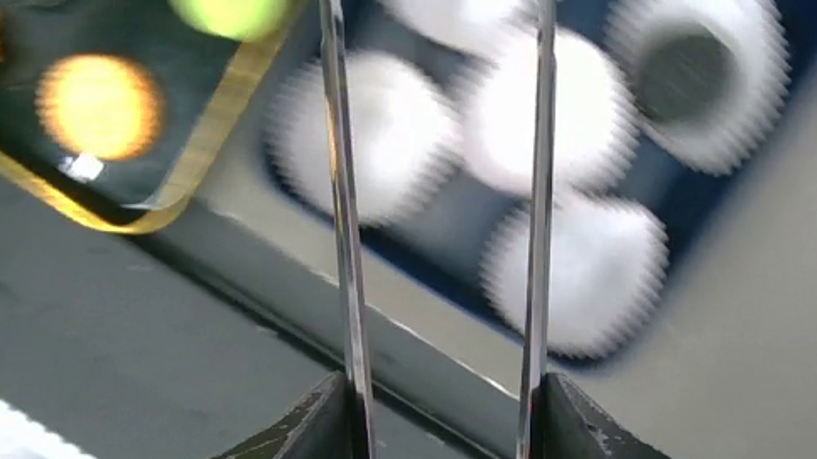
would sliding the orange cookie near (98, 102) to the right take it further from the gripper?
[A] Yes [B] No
B
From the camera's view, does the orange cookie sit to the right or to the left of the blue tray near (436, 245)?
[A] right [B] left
B
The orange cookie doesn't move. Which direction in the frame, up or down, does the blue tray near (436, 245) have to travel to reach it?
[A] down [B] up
B
